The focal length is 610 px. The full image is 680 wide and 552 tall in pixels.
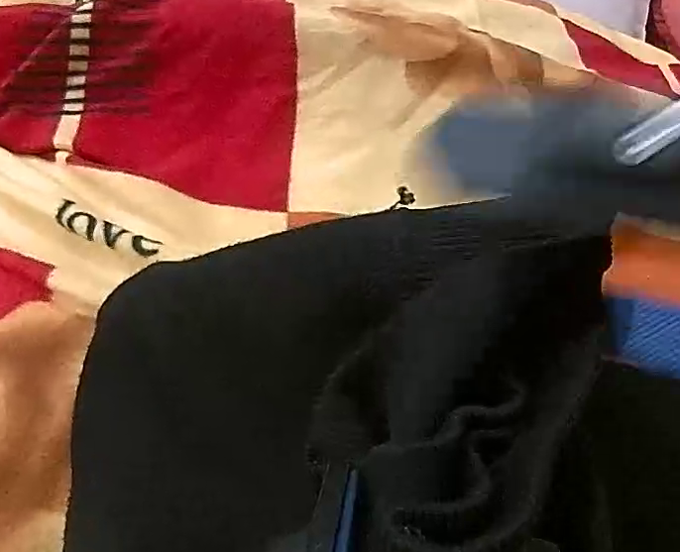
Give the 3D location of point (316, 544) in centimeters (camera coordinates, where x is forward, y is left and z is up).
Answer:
(8.8, 0.4, -4.1)

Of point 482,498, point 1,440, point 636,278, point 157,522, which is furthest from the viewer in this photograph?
point 636,278

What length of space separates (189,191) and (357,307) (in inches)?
7.02

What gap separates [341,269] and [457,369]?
0.041 m

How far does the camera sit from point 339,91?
329mm

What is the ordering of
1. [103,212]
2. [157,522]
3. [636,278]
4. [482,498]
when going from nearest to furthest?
[482,498]
[157,522]
[103,212]
[636,278]

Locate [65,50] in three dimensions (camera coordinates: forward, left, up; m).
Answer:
(0.315, 0.161, 0.134)

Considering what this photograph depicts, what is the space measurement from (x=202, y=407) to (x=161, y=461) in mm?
16

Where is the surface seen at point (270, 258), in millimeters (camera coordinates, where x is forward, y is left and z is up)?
(146, 17, 4)

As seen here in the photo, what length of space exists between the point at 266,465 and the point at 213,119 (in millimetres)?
237

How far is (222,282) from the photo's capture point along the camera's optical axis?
147 millimetres

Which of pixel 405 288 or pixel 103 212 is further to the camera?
pixel 103 212

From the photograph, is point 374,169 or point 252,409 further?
point 374,169

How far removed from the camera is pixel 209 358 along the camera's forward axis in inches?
5.53

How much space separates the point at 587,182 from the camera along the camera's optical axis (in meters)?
0.074

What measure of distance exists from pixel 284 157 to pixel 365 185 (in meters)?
0.045

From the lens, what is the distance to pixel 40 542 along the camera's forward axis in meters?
0.155

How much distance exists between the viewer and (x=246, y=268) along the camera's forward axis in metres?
0.147

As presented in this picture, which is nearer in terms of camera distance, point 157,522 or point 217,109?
point 157,522

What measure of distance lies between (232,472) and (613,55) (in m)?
0.521

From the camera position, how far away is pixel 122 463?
0.448 feet

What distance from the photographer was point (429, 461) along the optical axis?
3.73 inches

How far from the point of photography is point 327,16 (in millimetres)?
331
